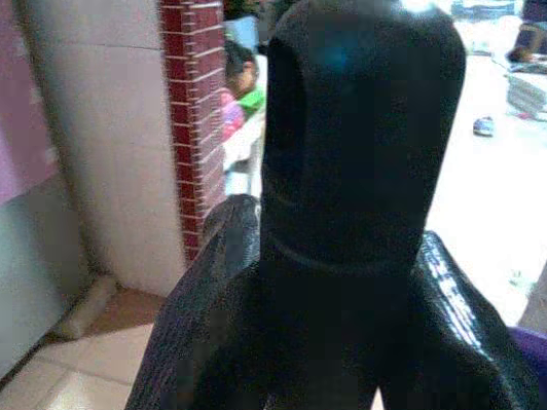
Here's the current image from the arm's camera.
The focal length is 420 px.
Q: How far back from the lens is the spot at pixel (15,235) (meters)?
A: 0.927
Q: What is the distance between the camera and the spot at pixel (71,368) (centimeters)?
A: 107.7
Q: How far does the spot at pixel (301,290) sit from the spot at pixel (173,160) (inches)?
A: 40.0
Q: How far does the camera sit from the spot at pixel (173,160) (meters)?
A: 1.038
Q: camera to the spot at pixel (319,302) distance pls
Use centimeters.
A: 6.2
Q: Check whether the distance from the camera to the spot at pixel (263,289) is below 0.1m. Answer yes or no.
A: Yes.
